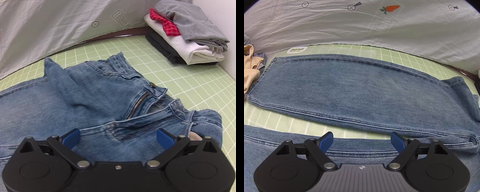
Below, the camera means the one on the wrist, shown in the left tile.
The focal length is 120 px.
Question: which one is more distant the green grid mat @ (188, 78) or the spot at pixel (24, 107)
A. the green grid mat @ (188, 78)
B. the spot at pixel (24, 107)
Answer: A

Question: Camera distance of the spot at pixel (192, 105)?
A. 74.5 cm
B. 23.1 cm
C. 50.4 cm
D. 34.2 cm
Answer: B

Question: how about the spot at pixel (186, 168), is it farther than 8 cm from the camera
A. No
B. Yes
Answer: A

Question: From where the camera is, is the spot at pixel (25, 63) the more distant one compared to the spot at pixel (164, 85)?
A. No
B. Yes
Answer: B

Question: Is it the spot at pixel (116, 2) or the spot at pixel (187, 89) that's closer to the camera?
A. the spot at pixel (187, 89)
B. the spot at pixel (116, 2)
Answer: A

Question: Please compute the straight-line distance between the spot at pixel (24, 107) and the green grid mat @ (188, 78).
A. 132.2 cm
B. 229.8 cm
C. 76.1 cm
D. 43.8 cm
Answer: D

Question: Report the point-to-point distance between the spot at pixel (187, 89) and the spot at pixel (186, 168).
A. 19.1 cm
B. 26.9 cm
Answer: B

Question: Estimate the true distance between the spot at pixel (164, 85) and the spot at pixel (116, 2).
A. 20.5 cm
B. 57.0 cm
C. 34.2 cm
D. 12.3 cm
Answer: C

